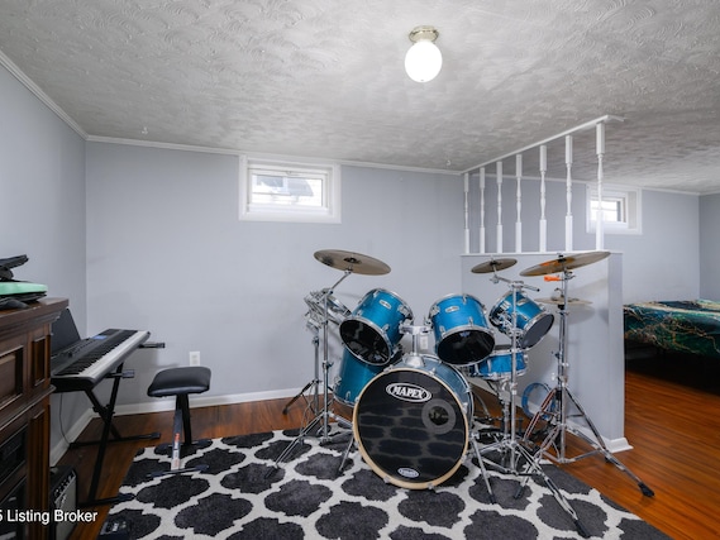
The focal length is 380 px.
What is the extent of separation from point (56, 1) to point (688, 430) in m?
4.43

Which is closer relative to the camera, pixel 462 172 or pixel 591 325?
pixel 591 325

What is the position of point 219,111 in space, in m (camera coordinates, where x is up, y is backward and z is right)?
(1.03, -2.49, -0.91)

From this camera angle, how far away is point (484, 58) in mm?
1820

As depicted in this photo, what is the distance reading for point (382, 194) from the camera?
3796 mm

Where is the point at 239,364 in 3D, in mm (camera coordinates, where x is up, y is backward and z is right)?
(-829, -3350, -1049)

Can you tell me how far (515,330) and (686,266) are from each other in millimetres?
4954

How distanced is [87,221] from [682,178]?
6120 mm

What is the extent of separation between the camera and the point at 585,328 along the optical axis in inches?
106

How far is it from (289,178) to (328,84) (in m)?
1.60

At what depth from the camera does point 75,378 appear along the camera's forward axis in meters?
1.60

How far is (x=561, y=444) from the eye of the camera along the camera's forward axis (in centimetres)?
236

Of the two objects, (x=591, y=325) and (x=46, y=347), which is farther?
(x=591, y=325)

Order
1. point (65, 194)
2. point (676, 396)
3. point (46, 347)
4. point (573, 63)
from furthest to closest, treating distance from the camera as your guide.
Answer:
point (676, 396) → point (65, 194) → point (573, 63) → point (46, 347)

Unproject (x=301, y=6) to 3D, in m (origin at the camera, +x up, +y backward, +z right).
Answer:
(1.01, -1.47, -0.22)

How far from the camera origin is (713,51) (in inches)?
68.4

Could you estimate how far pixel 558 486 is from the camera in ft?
6.90

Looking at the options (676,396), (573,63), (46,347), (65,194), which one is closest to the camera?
(46,347)

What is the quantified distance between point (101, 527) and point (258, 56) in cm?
233

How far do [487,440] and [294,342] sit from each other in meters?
1.79

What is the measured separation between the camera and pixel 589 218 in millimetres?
4645

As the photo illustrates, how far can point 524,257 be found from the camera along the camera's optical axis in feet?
10.4

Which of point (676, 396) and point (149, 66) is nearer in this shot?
point (149, 66)
